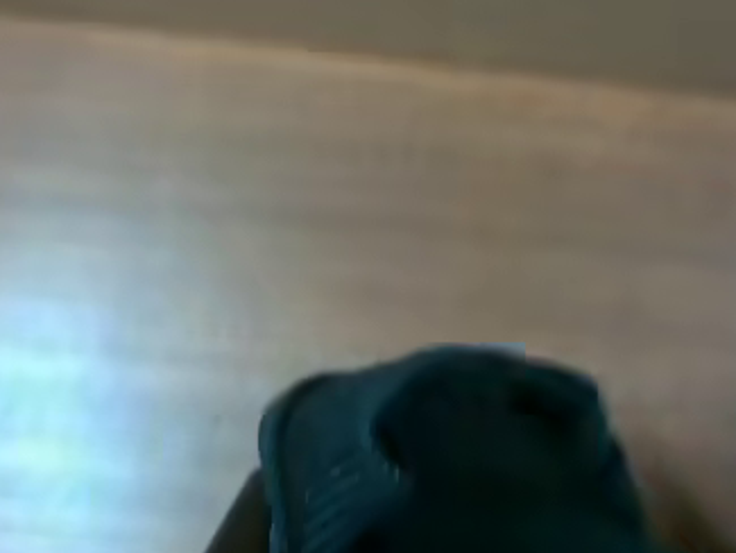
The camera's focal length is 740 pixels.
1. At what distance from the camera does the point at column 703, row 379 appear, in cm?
Looks like 34.9 centimeters.
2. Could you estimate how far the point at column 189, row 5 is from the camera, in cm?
Roughly 36.3 centimeters.
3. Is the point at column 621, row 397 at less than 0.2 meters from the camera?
no
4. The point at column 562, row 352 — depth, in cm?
It's roughly 35.1 centimeters from the lens.
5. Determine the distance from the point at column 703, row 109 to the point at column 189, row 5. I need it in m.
Roughly 0.268 meters in a straight line.
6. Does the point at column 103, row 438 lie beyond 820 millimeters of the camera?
no
